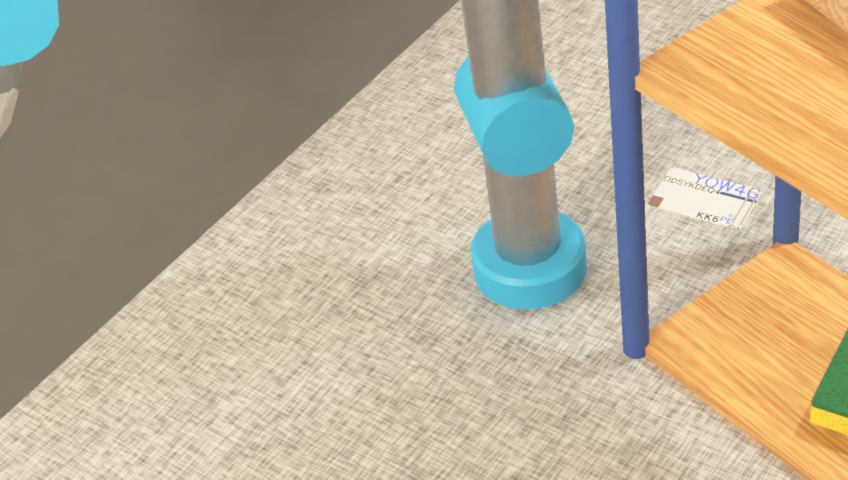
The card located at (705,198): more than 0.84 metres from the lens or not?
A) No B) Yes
B)

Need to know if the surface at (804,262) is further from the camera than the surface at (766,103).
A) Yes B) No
A)

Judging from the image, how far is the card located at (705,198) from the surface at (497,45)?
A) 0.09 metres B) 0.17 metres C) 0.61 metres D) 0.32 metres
D)

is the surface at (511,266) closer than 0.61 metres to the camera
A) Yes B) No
B)

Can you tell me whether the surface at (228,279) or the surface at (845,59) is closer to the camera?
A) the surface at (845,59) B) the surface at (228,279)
A)

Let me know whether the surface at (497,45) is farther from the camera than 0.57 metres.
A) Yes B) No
A)

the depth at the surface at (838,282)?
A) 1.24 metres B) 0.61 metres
A)

